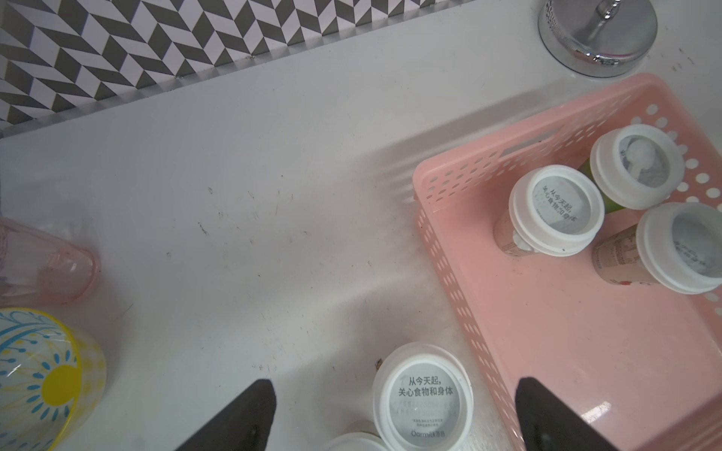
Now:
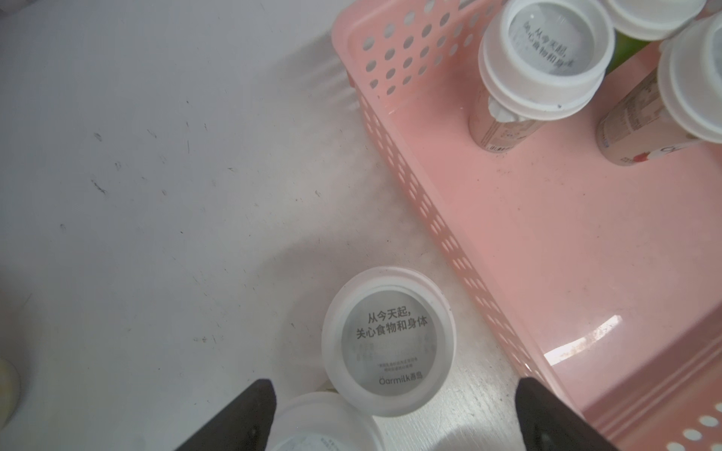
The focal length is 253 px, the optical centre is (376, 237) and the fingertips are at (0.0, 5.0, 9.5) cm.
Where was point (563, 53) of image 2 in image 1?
[569, 210]
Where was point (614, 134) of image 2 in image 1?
[606, 261]
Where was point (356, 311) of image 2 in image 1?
[402, 375]
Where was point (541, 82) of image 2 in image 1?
[551, 234]
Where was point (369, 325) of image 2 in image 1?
[409, 387]
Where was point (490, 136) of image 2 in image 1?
[509, 247]
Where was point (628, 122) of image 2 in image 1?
[616, 257]
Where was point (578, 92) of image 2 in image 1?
[577, 244]
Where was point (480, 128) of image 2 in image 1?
[502, 239]
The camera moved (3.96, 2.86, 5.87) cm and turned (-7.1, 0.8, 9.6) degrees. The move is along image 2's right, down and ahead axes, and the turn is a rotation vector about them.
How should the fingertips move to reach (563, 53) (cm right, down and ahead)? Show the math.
Match in image 1: (569, 210)
Lens distortion: small, but non-square pixels can throw off triangulation
Estimated depth ≈ 14.6 cm
Right of the camera ≈ 10.8 cm
Down from the camera ≈ -10.0 cm
From the fingertips = (right, down, depth) - fingertips = (10.8, -10.0, 14.6) - (0.0, 5.0, 9.5) = (10.8, -15.0, 5.1) cm
Between the fingers? no
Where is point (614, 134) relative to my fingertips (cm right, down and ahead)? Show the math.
Match in image 1: (606, 261)
Lens distortion: small, but non-square pixels can throw off triangulation
Estimated depth ≈ 19.9 cm
Right of the camera ≈ 18.7 cm
Down from the camera ≈ -7.7 cm
From the fingertips = (right, down, depth) - fingertips = (18.7, -7.7, 19.9) - (0.0, 5.0, 9.5) = (18.7, -12.7, 10.4) cm
Between the fingers? no
